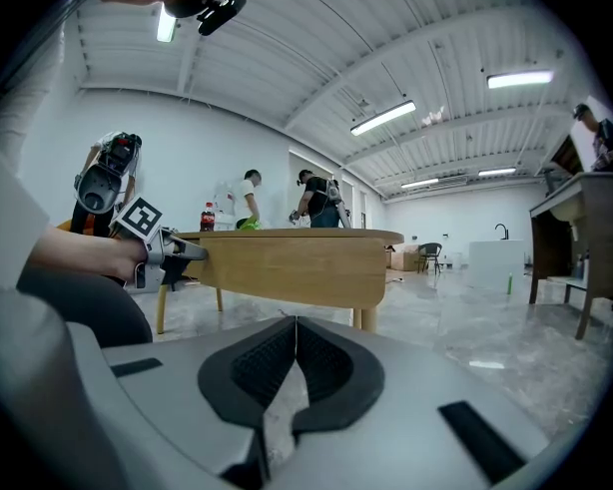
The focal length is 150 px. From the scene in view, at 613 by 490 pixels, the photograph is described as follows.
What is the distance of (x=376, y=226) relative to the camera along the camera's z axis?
5165 mm

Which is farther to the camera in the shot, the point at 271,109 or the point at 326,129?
the point at 326,129

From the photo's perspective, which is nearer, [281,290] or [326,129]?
[281,290]

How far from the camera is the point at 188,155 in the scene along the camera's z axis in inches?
63.17

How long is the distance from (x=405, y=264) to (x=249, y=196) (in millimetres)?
3713

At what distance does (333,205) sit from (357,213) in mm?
2871

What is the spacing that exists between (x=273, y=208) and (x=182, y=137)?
183.5cm

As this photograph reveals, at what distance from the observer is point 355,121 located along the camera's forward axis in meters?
2.358

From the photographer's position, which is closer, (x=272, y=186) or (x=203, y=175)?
(x=203, y=175)

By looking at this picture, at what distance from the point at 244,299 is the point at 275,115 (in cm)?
308.3

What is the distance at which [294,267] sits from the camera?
0.254 meters

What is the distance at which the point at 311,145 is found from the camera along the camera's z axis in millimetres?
2919

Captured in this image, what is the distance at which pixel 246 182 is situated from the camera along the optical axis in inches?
71.32

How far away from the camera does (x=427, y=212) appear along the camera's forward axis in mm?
4213

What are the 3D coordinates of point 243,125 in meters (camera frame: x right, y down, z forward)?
(-1.090, -2.104, 2.104)

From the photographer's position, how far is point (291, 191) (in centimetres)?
286.1

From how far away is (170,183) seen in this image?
1487 mm

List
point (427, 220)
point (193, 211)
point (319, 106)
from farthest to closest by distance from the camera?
point (427, 220) > point (319, 106) > point (193, 211)

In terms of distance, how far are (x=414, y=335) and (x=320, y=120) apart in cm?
336.8

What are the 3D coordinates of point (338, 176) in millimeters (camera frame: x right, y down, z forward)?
(888, -1866, 3853)

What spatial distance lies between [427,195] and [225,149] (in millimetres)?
5831

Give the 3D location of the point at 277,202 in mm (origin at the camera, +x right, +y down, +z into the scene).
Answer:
(-515, -757, 2568)

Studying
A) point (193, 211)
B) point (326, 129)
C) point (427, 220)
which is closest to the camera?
point (193, 211)
